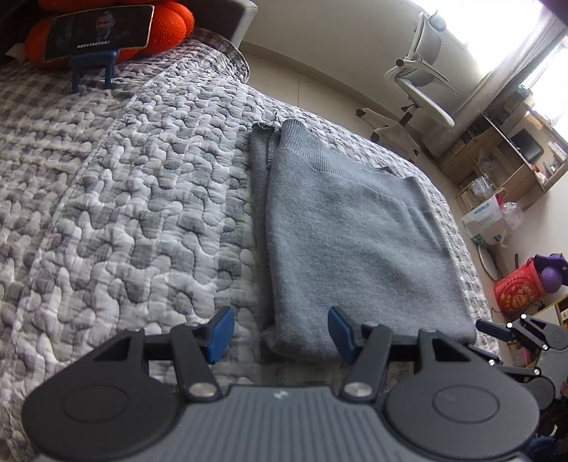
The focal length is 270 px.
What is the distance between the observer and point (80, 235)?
160mm

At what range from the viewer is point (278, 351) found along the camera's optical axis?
158mm

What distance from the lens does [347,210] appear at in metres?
0.266

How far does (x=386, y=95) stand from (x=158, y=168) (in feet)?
7.743

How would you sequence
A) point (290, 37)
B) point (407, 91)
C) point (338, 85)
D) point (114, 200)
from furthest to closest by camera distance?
point (338, 85) → point (290, 37) → point (407, 91) → point (114, 200)

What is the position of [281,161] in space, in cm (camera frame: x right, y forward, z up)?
(0.2, 24.9, 8.6)

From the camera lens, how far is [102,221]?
17.1 centimetres

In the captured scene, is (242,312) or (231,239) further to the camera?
(231,239)

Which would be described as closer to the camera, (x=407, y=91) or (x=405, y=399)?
(x=405, y=399)

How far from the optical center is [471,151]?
179.7cm

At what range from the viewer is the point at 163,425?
0.044 metres

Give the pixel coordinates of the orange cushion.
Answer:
(170, 21)

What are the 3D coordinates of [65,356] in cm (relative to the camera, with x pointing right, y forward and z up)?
(-13.3, 11.5, -6.6)

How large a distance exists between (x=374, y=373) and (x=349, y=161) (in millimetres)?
342

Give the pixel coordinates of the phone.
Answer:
[99, 30]

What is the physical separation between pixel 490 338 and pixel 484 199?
1800 mm

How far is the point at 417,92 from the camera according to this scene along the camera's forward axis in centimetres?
131.9

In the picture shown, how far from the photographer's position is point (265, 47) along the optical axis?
1.661 metres

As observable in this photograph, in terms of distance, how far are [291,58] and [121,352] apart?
7.531ft
